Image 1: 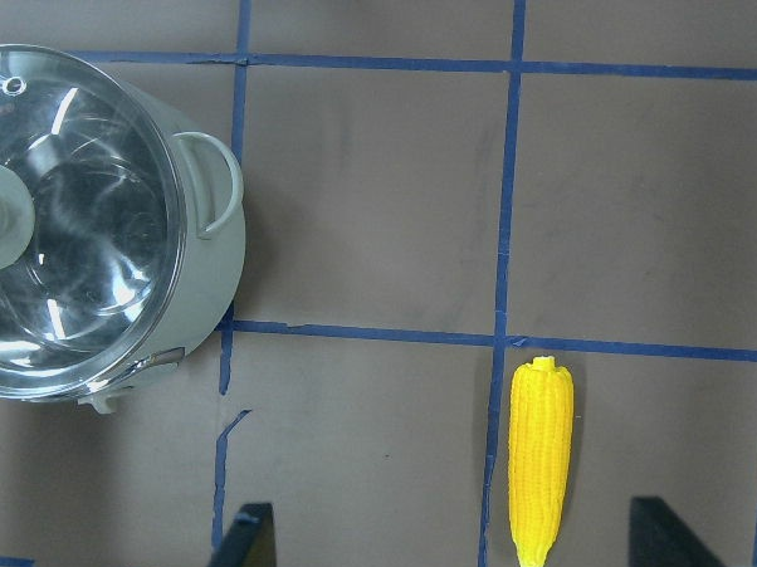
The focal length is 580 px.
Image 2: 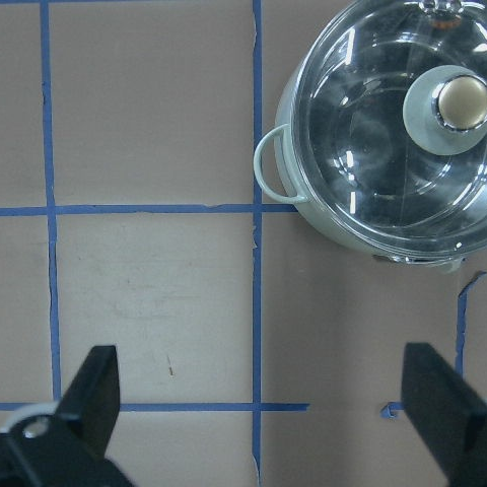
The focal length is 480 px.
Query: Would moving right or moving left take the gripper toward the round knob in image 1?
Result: Left.
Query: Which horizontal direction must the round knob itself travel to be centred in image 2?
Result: Left.
